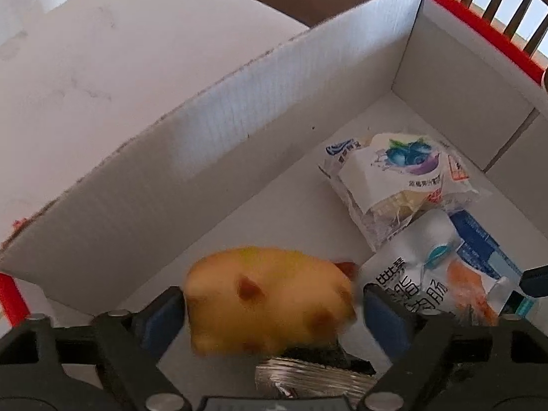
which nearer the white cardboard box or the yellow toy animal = The yellow toy animal.
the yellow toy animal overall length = 0.060m.
